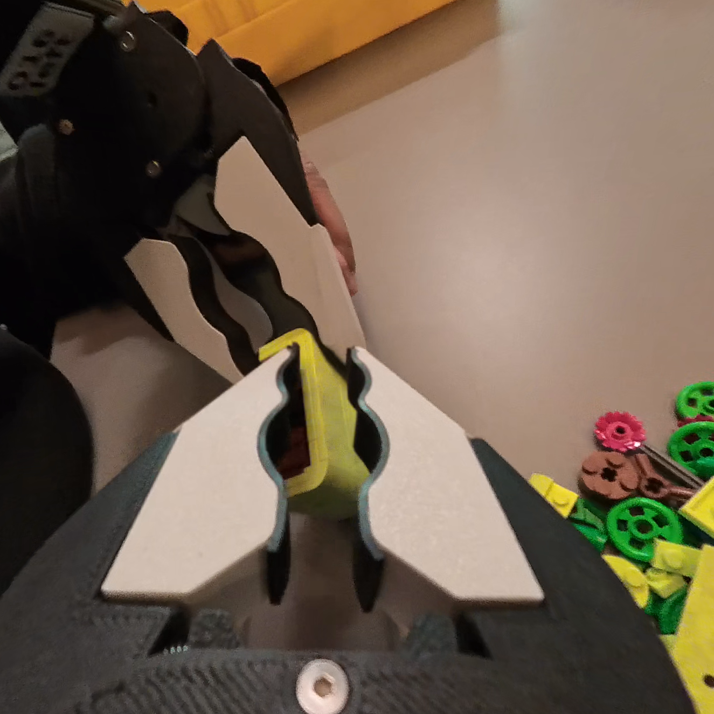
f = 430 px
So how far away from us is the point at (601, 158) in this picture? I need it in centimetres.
23.5 centimetres
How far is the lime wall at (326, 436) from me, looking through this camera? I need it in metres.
0.140 metres
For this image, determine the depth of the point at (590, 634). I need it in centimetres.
5.9 centimetres
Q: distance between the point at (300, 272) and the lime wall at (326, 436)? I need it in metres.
0.062 metres
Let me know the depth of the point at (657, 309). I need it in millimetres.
184 millimetres
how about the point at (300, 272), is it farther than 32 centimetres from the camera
no
